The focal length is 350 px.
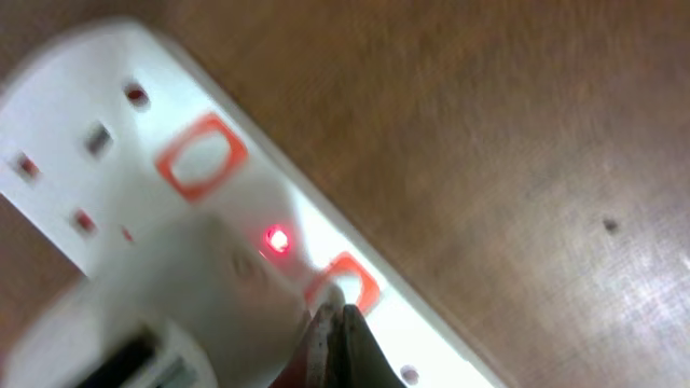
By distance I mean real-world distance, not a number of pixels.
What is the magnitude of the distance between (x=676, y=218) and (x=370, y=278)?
0.102 m

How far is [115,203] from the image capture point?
0.113 meters

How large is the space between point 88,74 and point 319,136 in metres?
0.076

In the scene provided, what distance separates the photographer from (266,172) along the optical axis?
0.111 meters

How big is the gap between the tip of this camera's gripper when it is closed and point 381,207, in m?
0.044

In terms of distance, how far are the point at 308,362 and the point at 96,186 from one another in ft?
0.313

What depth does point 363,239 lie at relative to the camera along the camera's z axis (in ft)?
0.415

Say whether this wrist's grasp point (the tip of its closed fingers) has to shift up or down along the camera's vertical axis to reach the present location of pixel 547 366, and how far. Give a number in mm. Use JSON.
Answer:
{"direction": "down", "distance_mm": 28}

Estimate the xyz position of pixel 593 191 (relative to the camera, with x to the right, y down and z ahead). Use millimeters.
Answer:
(83, 0, 115)

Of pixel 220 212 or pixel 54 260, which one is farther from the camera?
pixel 54 260

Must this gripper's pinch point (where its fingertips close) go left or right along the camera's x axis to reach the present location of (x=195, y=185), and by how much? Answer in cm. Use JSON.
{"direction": "left", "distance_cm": 4.6}

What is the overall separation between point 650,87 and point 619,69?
0.44 inches

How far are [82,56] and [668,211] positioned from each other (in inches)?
7.72

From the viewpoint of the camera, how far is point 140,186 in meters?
0.112

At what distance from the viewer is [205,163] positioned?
0.363ft

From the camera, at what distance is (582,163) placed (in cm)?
11.4

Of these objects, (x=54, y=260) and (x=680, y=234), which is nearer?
(x=680, y=234)

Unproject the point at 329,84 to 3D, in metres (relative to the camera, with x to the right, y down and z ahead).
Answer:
(-0.004, -0.037, 0.121)

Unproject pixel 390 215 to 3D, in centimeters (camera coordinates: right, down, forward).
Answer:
(1.7, 0.8, 12.5)

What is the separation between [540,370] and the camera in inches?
4.97

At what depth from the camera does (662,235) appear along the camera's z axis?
11.5 centimetres

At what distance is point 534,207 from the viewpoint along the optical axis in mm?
118

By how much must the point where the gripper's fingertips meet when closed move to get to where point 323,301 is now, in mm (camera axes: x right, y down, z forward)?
(-5, -1, 13)

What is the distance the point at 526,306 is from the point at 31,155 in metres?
0.175

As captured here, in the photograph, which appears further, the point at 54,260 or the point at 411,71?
the point at 54,260
